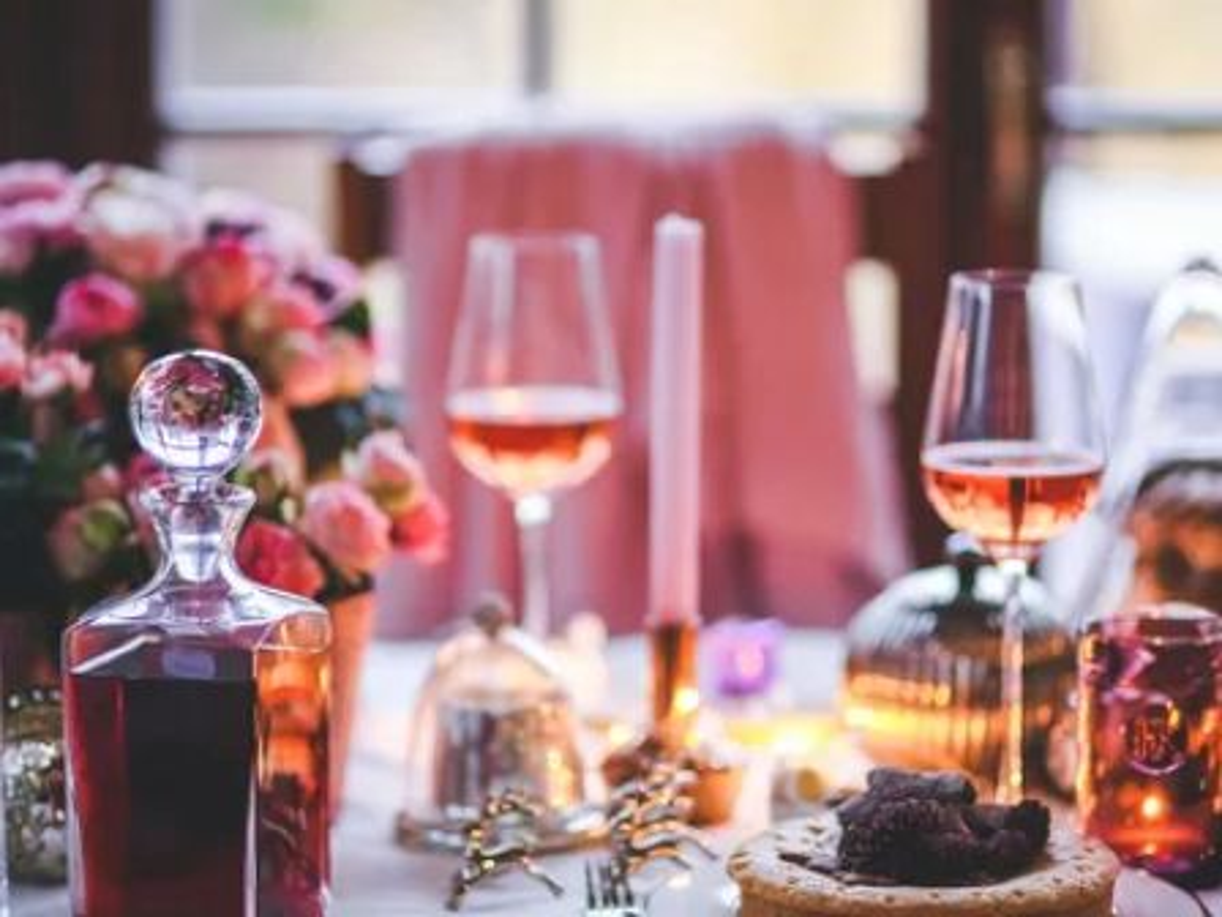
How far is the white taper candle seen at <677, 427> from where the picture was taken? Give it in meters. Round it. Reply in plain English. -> Somewhere near 1.8 metres.
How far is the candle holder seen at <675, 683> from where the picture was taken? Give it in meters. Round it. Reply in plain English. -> Somewhere near 1.8 metres.
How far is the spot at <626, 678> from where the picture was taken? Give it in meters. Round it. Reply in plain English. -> Somewhere near 2.0 metres.
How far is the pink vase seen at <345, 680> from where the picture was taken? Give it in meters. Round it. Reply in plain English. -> Somewhere near 1.8 metres.
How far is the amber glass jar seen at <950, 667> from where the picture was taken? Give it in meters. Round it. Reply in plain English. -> Somewhere near 1.8 metres.
